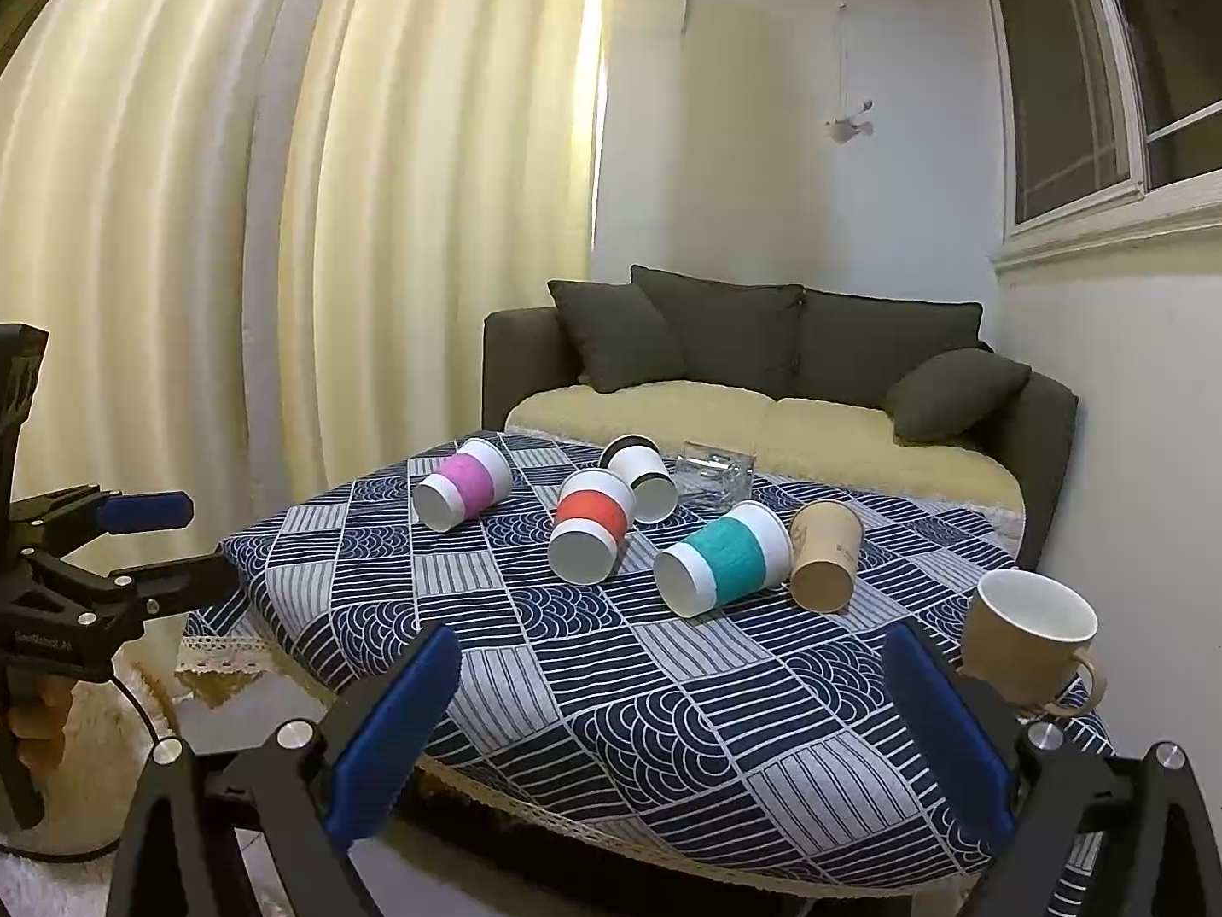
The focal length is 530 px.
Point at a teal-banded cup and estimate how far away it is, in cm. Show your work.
Location: (737, 557)
Opposite edges: (656, 583), (788, 533)
Span in the image = sqrt((788 - 656)^2 + (583 - 533)^2) = 141 px
Physical span: about 10.9 cm
Distance from the camera = focal length * physical span / span in the image = 530 * 10.9 / 141 = 41.0 cm
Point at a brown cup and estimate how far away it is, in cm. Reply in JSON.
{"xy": [827, 529], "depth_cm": 41.6}
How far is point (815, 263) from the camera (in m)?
1.493
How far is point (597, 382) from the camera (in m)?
1.263
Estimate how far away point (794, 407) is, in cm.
129.8
